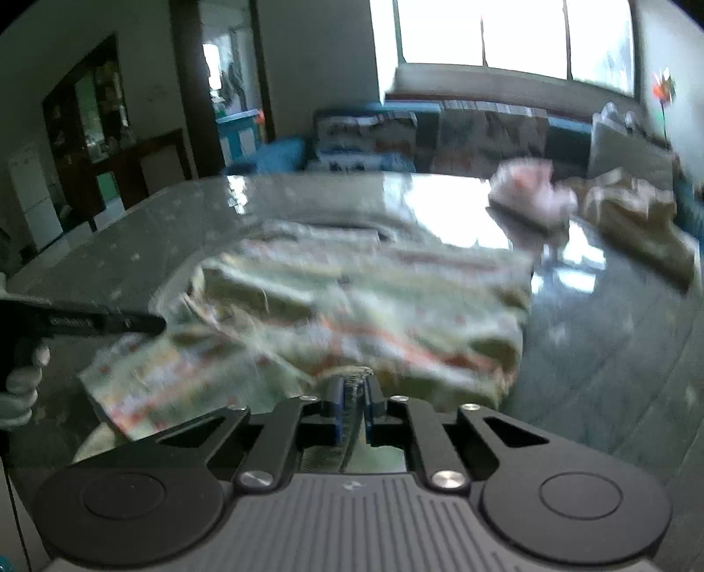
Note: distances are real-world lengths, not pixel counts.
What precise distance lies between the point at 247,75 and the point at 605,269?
447.2 centimetres

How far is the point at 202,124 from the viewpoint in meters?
2.288

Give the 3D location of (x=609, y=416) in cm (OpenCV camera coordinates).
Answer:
(17.3, 7.6, 15.8)

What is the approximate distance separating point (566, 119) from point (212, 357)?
2.451 metres

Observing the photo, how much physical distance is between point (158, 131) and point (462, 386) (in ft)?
10.425

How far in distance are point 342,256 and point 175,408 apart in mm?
229

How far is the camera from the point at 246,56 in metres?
3.107

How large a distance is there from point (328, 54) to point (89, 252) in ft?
6.264

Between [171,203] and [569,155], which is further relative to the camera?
[569,155]

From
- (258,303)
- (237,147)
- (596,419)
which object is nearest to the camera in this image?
(596,419)

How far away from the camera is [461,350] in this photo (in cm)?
21.1

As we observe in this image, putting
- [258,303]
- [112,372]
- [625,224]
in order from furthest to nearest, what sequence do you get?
1. [625,224]
2. [258,303]
3. [112,372]

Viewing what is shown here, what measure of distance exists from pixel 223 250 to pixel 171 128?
273.0 centimetres

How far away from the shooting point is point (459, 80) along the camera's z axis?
1.937 meters

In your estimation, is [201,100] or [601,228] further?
[201,100]

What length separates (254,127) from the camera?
3243mm

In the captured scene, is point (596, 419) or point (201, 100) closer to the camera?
point (596, 419)

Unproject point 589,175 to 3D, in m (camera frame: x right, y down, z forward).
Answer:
(1.302, -0.701, 1.334)

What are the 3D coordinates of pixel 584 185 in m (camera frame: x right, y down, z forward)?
(0.385, -0.194, 0.411)

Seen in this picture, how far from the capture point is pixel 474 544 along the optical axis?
0.037 metres

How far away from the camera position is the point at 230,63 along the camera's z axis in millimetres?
3105

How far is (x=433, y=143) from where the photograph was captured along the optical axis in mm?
1642

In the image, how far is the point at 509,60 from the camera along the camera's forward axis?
1.805m
